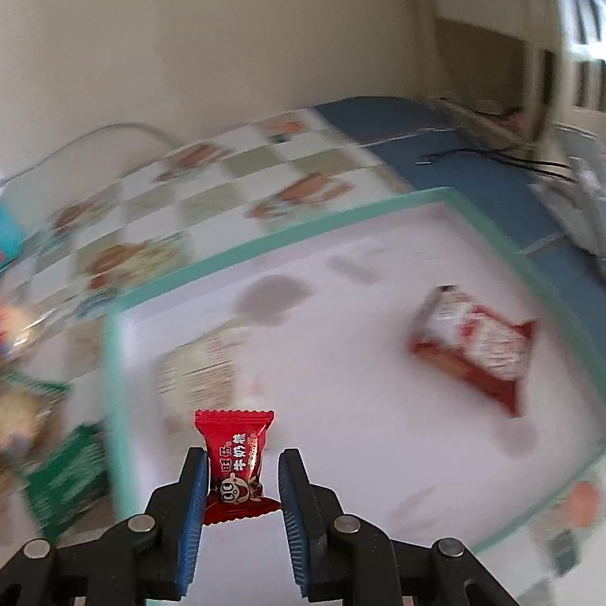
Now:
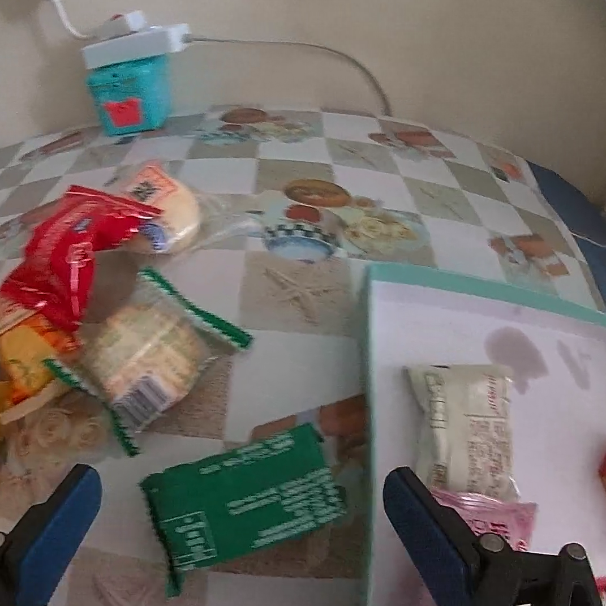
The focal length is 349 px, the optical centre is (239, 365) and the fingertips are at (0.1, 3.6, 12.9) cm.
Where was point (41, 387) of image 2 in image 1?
out of view
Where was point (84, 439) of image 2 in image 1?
[6, 483]
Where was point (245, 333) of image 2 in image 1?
[68, 384]
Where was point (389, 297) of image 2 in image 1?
[140, 318]
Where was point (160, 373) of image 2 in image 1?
[20, 427]
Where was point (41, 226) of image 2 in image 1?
out of view
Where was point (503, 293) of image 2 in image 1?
[238, 255]
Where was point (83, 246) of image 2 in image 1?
out of view
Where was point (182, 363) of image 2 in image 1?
[30, 417]
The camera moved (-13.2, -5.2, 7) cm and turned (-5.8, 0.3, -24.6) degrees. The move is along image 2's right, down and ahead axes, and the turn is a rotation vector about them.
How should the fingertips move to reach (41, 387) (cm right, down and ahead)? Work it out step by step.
In image 1: out of view, so can't triangulate
Depth ≈ 15.0 cm
Right of the camera ≈ -9.7 cm
Down from the camera ≈ 1.0 cm
Offset = (right, down, depth) − fingertips = (-9.7, 1.0, 15.0) − (0.1, 3.6, 12.9) = (-9.8, -2.6, 2.1) cm
Between the fingers? no
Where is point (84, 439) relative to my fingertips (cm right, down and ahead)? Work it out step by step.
In image 1: (6, 483)
Lens distortion: too large to triangulate
Depth ≈ 16.2 cm
Right of the camera ≈ -7.9 cm
Down from the camera ≈ 3.8 cm
Offset = (right, down, depth) − fingertips = (-7.9, 3.8, 16.2) − (0.1, 3.6, 12.9) = (-8.0, 0.2, 3.3) cm
Between the fingers? no
